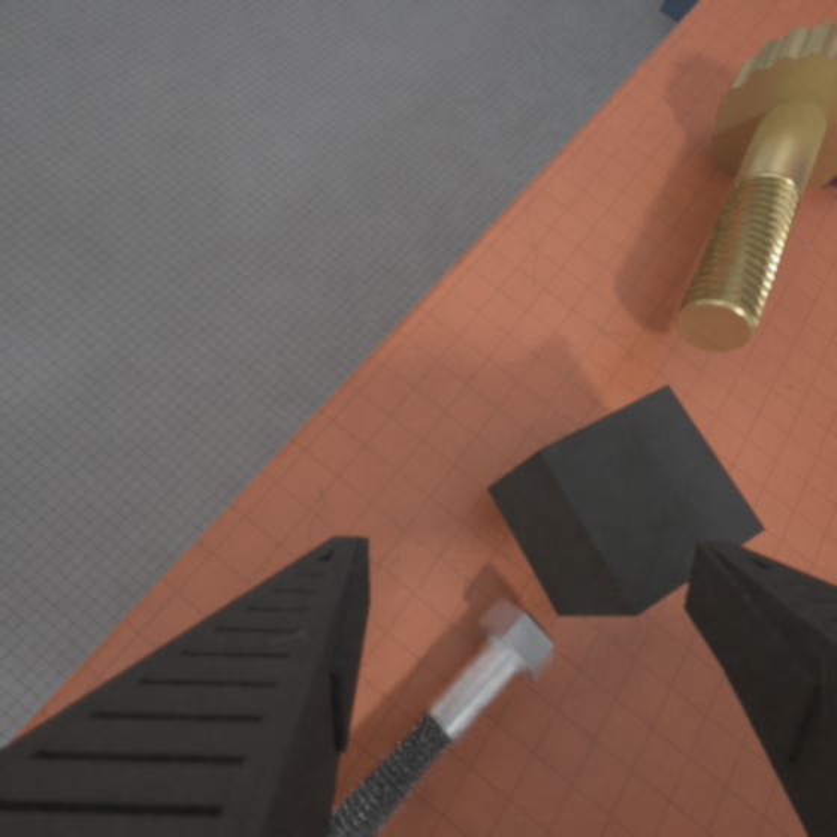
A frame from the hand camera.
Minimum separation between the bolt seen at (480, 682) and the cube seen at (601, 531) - 0.9 cm
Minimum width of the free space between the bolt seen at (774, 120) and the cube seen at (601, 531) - 3.3 cm
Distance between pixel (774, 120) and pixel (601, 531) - 15.3 cm
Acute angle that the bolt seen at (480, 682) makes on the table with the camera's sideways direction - 43°
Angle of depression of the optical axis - 68°
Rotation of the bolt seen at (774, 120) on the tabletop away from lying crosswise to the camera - 60°
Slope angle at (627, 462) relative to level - 0°
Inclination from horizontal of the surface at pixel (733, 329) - 90°
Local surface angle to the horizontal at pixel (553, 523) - 90°
